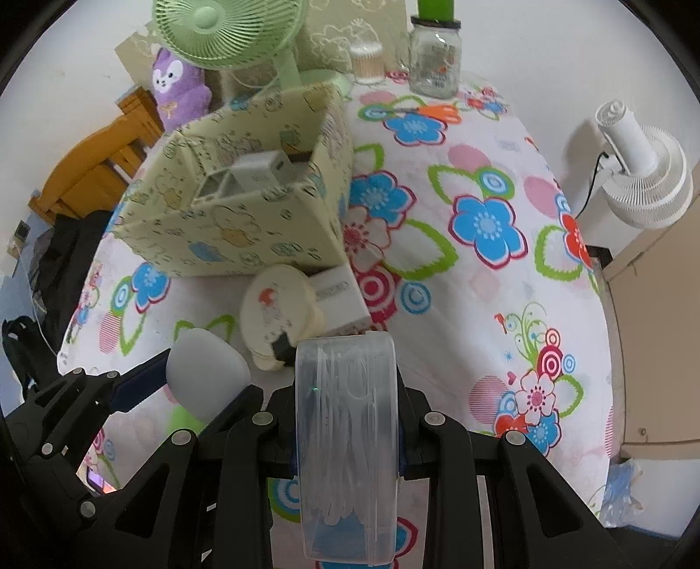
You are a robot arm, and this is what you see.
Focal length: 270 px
In camera coordinates, the surface at [393, 98] has a depth of 13.0 inches.
In camera coordinates, the surface at [542, 242] has a depth of 8.3 inches.
Between the surface at [380, 508] and the surface at [455, 250], the more distant from the lens is the surface at [455, 250].
The surface at [393, 100] appears at a camera distance of 12.9 inches.
The surface at [204, 153] sits 10.1 inches from the camera.
Looking through the camera, the surface at [390, 225] is about 9.4 inches away.
The 3D distance between the surface at [393, 98] and the surface at [390, 225] comes to 10.4 inches.
Measured in 3D, the distance from the surface at [204, 153] to the surface at [380, 508] is 14.0 inches.
